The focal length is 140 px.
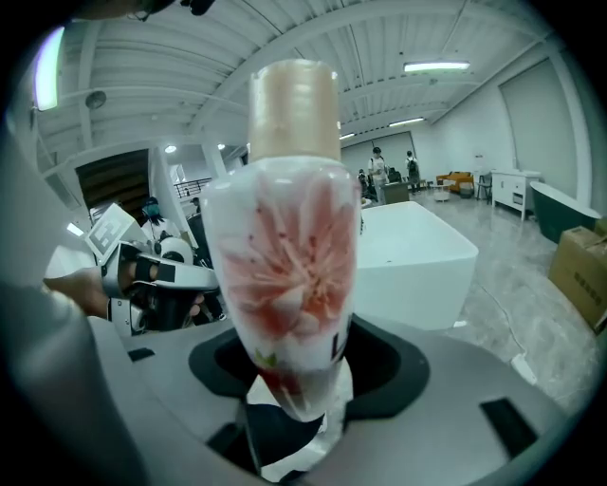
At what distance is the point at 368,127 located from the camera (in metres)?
4.515

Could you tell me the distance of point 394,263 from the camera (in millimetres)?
680

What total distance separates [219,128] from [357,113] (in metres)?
3.788

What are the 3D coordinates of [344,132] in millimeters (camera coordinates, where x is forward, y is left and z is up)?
(4784, -1499, 4416)

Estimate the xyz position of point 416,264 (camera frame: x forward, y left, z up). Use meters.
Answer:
(0.618, -0.556, -0.109)

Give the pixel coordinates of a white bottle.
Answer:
(290, 255)

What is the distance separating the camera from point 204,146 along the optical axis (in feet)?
6.988

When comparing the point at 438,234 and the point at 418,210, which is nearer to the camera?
the point at 438,234

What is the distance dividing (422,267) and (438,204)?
12.934 ft

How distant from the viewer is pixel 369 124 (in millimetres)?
4231

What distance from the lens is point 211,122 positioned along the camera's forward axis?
1.929 meters

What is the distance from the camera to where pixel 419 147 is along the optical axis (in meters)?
4.018

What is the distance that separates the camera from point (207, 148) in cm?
212.2

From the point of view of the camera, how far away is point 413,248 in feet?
2.417

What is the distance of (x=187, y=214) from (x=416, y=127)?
10477 millimetres

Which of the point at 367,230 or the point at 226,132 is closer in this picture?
the point at 367,230

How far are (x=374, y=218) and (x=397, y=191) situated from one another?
5.295ft
